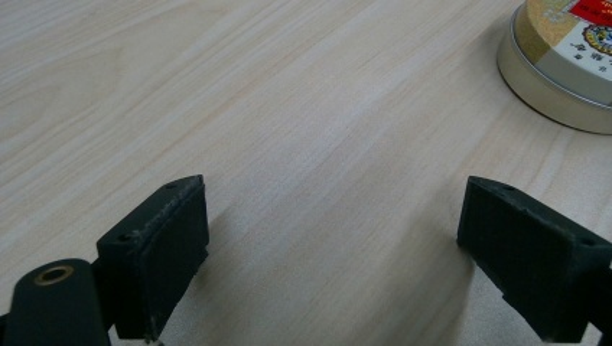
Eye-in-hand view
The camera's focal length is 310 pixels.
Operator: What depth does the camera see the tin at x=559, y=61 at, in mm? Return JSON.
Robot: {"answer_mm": 110}
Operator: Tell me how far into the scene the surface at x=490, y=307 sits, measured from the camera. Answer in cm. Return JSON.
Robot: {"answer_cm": 9.3}
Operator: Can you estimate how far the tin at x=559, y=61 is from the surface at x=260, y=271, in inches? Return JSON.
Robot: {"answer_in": 5.0}
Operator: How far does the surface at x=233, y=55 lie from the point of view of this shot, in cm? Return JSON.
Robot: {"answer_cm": 14.4}
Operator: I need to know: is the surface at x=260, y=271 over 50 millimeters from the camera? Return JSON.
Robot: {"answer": true}
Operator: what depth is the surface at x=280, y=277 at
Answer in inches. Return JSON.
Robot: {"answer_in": 3.8}
